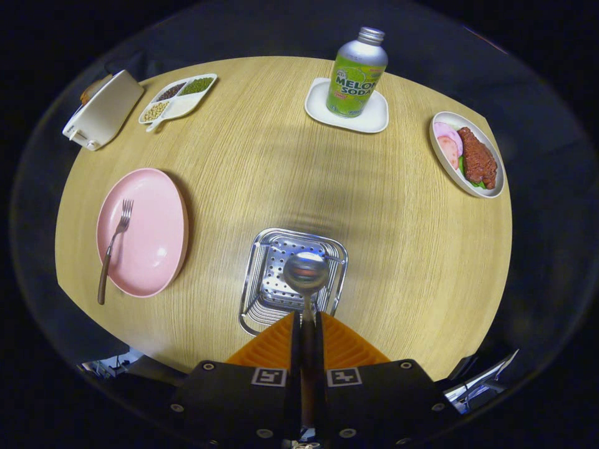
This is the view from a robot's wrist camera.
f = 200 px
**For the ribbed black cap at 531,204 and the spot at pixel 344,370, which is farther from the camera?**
I can't see the ribbed black cap here.

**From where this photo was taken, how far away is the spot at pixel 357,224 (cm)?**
~26.0 cm

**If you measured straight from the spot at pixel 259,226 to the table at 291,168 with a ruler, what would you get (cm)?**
~9.9 cm

